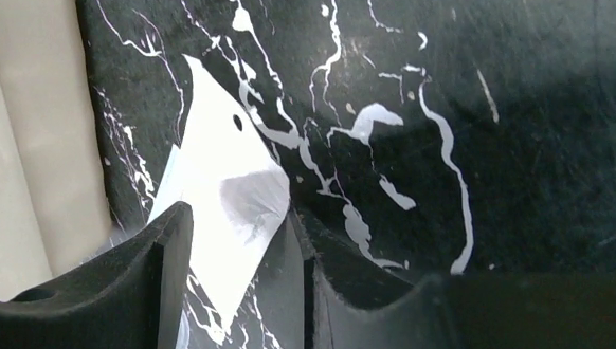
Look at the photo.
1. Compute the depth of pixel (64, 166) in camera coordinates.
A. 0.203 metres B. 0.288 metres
A.
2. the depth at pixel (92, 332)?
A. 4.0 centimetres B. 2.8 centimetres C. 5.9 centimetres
C.
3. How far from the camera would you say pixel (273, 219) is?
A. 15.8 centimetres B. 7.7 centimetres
A.
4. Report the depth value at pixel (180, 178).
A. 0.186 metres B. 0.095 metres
A.
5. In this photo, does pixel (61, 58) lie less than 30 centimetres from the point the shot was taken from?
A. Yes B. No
A.
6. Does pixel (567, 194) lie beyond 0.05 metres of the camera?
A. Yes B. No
A.
